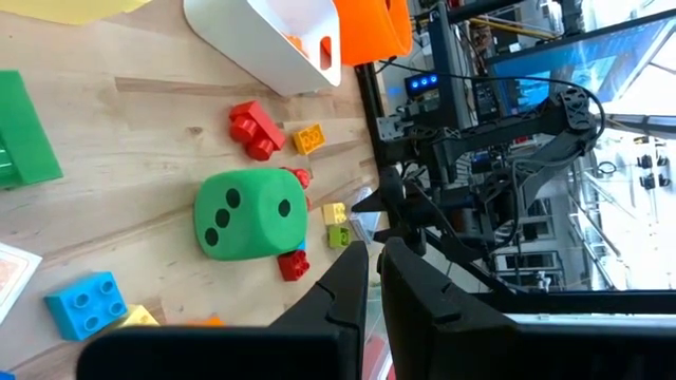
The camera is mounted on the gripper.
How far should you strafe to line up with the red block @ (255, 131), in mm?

106 mm to the left to line up with the red block @ (255, 131).

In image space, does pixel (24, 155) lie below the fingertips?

No.

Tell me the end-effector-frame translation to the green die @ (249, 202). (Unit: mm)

The hand-frame displacement from the fingertips to the green die @ (249, 202) is 87 mm to the left, 49 mm down and 169 mm forward.

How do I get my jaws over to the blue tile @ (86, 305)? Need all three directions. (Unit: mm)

171 mm to the left, 84 mm down and 79 mm forward to reach the blue tile @ (86, 305).

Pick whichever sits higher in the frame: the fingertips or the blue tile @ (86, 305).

In the frame, the fingertips appear higher than the blue tile @ (86, 305).

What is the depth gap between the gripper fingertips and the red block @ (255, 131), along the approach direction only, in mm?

About 281 mm along the axis.

